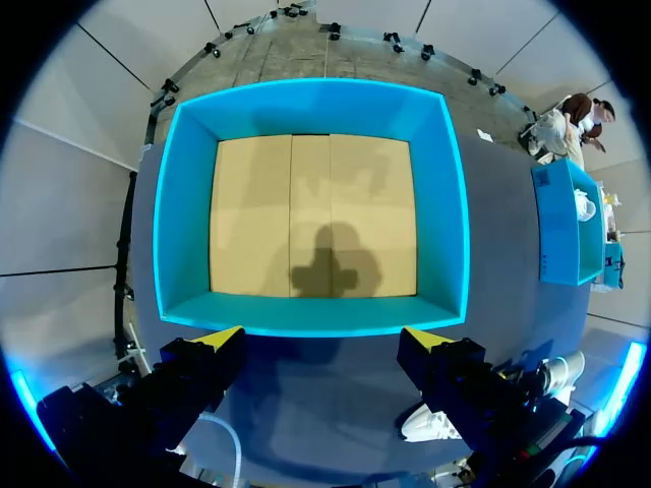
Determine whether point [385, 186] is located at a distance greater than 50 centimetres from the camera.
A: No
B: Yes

A

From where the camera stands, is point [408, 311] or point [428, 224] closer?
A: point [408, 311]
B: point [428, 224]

A

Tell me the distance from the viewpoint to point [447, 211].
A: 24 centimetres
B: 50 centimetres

A

